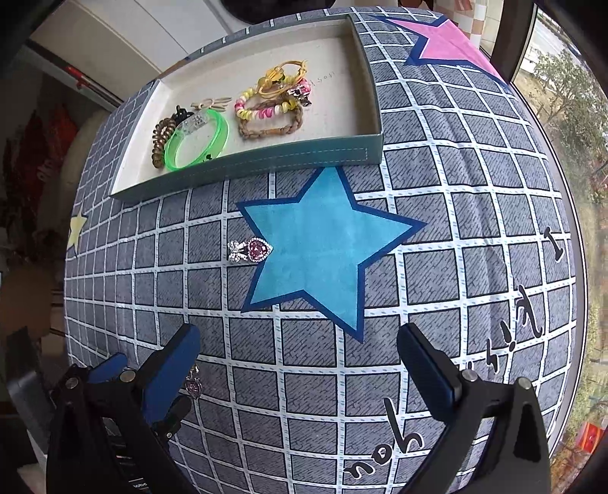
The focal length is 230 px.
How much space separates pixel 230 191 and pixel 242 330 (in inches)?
4.43

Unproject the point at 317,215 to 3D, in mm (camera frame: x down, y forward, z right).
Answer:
(-31, 161, 14)

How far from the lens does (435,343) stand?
0.13m

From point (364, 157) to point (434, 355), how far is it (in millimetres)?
129

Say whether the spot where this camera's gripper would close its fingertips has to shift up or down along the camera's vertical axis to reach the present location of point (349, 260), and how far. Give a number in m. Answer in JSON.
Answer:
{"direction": "up", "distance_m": 0.036}

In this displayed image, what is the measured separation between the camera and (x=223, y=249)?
0.590 ft

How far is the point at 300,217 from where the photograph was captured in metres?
0.16

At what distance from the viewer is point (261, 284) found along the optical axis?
0.17 m

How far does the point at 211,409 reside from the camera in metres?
0.16

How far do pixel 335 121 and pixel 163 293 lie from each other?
21.5 centimetres

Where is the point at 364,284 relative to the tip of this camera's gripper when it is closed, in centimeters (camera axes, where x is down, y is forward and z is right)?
(-2.1, 1.6, 4.1)

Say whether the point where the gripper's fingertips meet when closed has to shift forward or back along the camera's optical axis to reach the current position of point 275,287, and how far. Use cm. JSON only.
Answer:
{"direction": "forward", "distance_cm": 3.3}

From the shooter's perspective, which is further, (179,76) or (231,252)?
(179,76)

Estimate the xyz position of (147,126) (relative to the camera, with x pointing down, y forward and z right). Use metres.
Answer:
(-0.185, 0.237, -0.210)

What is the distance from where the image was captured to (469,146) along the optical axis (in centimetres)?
13.2

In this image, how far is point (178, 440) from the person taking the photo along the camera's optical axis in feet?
0.56

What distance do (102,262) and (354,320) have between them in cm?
32.6

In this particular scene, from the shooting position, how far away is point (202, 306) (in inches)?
7.01

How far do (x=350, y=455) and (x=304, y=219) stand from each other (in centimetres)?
18.3

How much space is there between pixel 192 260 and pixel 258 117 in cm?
13.5

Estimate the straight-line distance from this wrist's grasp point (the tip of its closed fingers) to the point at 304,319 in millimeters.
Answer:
25

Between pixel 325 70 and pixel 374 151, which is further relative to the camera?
pixel 325 70

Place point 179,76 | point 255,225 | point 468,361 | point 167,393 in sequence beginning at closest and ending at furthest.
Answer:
point 167,393 < point 468,361 < point 255,225 < point 179,76

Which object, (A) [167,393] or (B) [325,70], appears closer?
(A) [167,393]

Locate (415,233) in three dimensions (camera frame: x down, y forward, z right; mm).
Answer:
(-17, 139, 77)

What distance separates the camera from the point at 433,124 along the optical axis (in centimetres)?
14.1

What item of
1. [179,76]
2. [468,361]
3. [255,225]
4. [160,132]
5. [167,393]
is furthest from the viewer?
[179,76]
